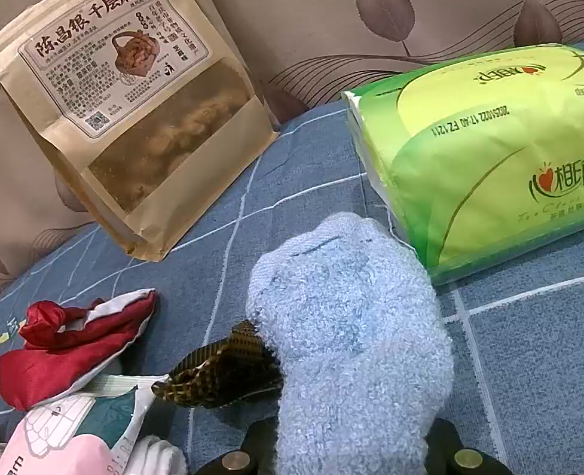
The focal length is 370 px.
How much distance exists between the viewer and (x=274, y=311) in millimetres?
109

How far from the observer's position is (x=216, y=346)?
0.109 m

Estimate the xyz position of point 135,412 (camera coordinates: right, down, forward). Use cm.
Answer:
(-6.8, 6.9, 13.2)

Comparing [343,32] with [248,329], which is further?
[343,32]

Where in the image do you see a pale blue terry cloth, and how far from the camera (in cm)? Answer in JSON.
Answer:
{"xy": [354, 356], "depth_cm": 9.0}

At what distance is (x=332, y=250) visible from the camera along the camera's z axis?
119 mm

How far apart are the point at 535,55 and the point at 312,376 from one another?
0.165 meters

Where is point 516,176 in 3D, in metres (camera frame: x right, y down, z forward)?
(0.076, -0.024, 0.109)

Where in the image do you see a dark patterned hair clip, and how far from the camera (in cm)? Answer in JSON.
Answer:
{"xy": [222, 374], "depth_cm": 10.7}

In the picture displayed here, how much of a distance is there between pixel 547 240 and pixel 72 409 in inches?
8.56

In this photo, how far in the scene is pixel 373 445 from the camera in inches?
2.64

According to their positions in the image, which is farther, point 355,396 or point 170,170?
point 170,170

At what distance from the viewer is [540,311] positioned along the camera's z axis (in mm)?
111

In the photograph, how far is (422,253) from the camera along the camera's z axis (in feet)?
0.417

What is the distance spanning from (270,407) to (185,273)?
0.443 feet

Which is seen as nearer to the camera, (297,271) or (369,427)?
(369,427)

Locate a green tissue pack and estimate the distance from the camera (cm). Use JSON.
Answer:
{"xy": [522, 158], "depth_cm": 10.6}

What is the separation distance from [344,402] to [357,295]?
0.034 m

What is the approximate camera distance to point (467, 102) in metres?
0.113

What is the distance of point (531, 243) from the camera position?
123 millimetres
